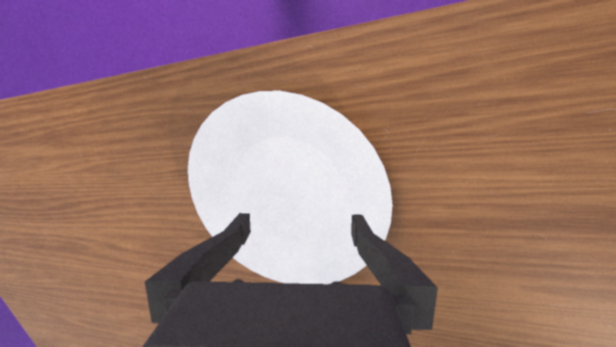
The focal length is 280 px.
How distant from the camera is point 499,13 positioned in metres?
0.186

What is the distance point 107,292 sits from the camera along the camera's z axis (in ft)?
1.561

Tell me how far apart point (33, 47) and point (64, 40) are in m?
0.189

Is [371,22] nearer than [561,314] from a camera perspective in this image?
Yes

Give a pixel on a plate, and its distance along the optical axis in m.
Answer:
[289,184], 0.281 m

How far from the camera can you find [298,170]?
0.271 m

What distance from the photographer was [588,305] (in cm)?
24.5

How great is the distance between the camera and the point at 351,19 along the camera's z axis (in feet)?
2.563

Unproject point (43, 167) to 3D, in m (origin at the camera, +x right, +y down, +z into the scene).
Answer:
(-0.375, -0.009, 0.392)

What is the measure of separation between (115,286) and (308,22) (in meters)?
0.795

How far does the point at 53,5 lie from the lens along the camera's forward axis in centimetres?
104.4

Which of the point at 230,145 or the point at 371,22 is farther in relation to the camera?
the point at 230,145

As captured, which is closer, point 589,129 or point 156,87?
point 589,129

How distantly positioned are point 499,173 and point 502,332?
0.176 metres

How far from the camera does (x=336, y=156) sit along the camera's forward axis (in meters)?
0.251

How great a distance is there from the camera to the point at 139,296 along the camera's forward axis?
0.452 meters

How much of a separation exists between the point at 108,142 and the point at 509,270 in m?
0.455

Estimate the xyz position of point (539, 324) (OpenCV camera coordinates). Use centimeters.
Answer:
(22.3, 14.5, 26.6)
